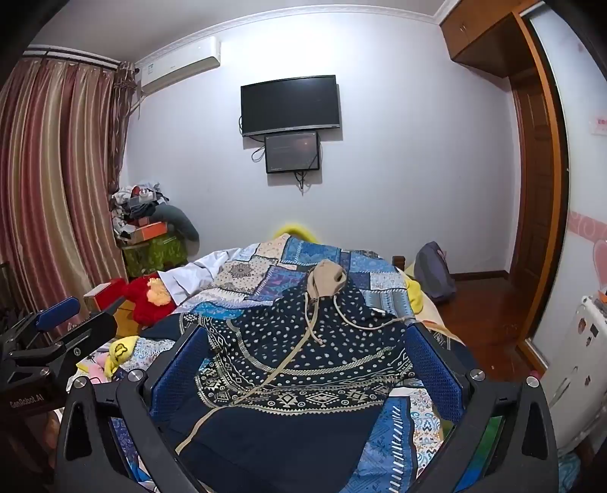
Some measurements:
**Quick sanity check: the smaller screen near <292, 152> more than 4 meters out from the camera?
A. No
B. Yes**
A.

**From the camera's point of view, which is nearer: the spot at <455, 109> or the spot at <483, 236>?
A. the spot at <483, 236>
B. the spot at <455, 109>**
B.

**What depth would a depth sensor at the camera report for the wall-mounted television near <290, 104>?
A. 0.85 meters
B. 1.45 meters**
B.

**Camera-to-spot at <343, 154> range?
A. 0.79 meters
B. 1.60 meters**
B.

**Distance from the spot at <192, 146> to the wall-mounted television near <290, 104>?
A. 0.90 meters
B. 1.89 meters
C. 3.98 meters
D. 0.43 meters**
A.

**What's the distance from my viewpoint to the spot at <428, 94>?
A. 2.86 meters
B. 1.34 meters**
B.

**What's the distance from my viewpoint to the spot at <188, 184>?
A. 3.88 meters
B. 1.76 meters
C. 1.19 meters
D. 2.62 meters**
B.

**depth from camera for the spot at <281, 112>
A. 1.47 meters
B. 10.70 meters
C. 5.53 meters
D. 2.85 meters**
A.

